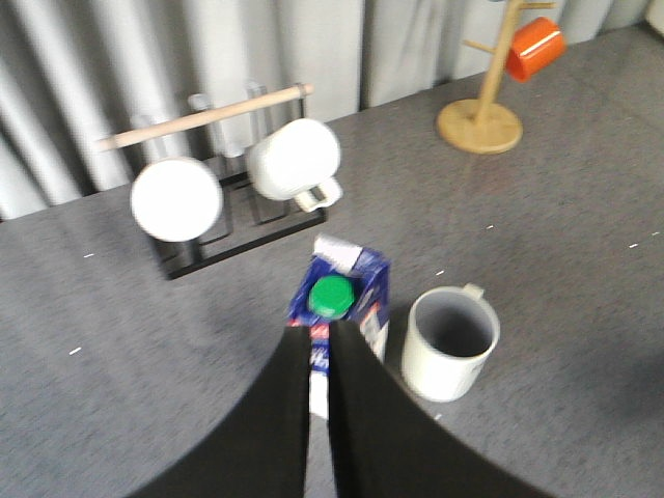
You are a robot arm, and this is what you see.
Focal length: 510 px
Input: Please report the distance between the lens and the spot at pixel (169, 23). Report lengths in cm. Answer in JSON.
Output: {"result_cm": 58.9}
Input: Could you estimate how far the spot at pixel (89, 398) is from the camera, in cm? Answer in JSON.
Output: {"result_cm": 53.2}
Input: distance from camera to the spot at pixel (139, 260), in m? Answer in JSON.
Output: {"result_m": 0.650}
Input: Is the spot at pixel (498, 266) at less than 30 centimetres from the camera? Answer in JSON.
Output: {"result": false}
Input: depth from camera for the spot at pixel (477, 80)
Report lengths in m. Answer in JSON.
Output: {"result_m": 0.908}
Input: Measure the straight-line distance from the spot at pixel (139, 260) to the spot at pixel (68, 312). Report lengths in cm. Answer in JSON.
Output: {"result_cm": 9.9}
